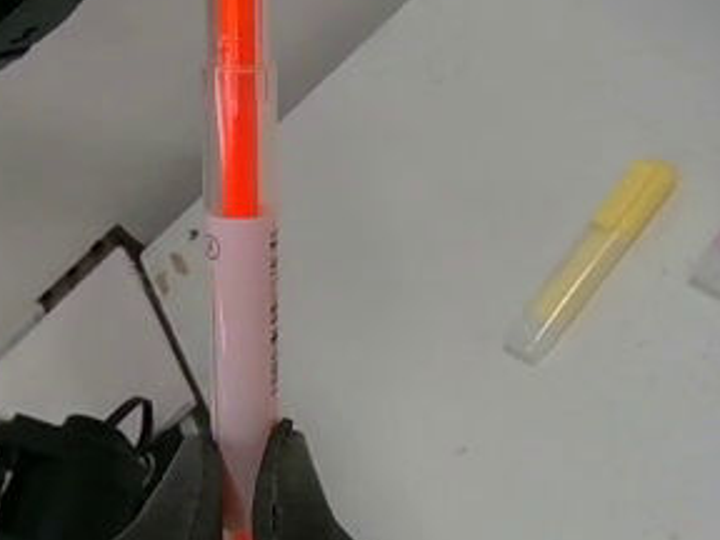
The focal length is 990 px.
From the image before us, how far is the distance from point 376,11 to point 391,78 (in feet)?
0.34

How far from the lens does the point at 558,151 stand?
0.56 metres

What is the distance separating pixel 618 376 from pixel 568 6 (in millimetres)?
261

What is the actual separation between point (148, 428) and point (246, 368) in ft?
1.69

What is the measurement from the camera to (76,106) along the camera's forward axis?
0.71 meters

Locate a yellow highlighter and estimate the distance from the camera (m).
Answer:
(596,258), 0.496 m

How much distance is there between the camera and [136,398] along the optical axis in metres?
0.65

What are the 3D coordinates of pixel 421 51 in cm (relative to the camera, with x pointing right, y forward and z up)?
(4.0, 67.9, 14.6)

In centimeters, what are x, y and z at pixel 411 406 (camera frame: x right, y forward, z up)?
(2.6, 52.3, -7.2)

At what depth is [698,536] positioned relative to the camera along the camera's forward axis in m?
0.41

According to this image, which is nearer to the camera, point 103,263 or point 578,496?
point 578,496

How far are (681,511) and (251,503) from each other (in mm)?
346

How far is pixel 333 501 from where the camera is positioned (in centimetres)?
51.8

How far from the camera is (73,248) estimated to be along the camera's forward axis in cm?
77.0

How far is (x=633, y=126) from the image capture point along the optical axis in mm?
542

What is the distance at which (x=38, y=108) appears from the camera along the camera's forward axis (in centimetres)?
69.4

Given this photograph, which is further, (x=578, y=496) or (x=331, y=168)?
(x=331, y=168)
